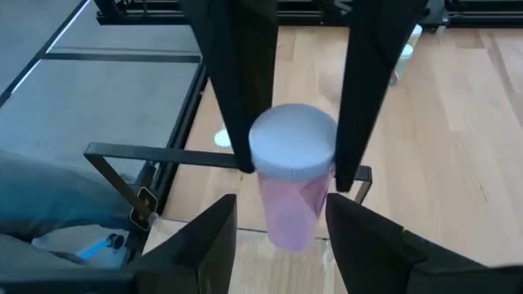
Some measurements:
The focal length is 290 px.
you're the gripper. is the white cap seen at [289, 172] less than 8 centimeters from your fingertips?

Yes.

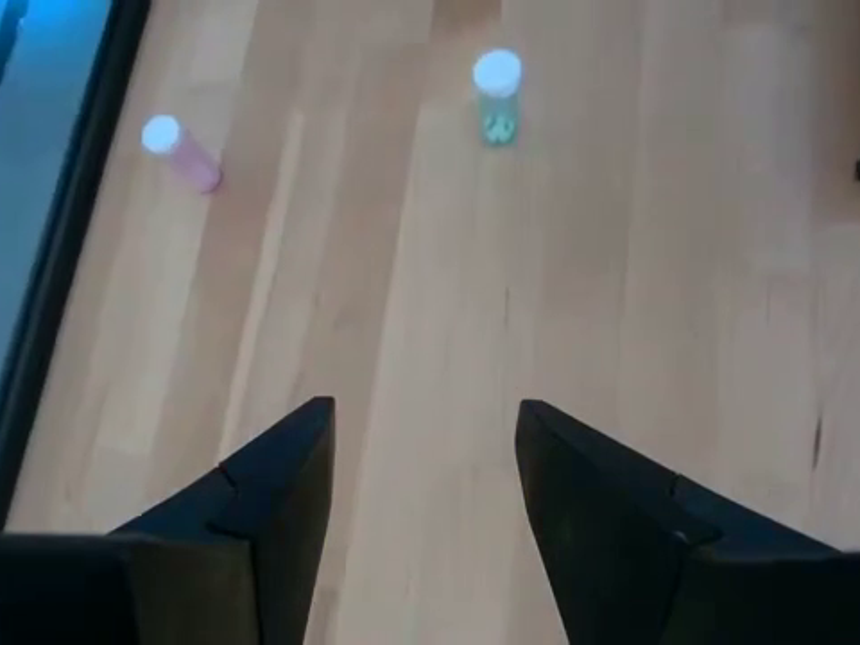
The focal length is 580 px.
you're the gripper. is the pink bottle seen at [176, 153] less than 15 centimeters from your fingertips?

No.

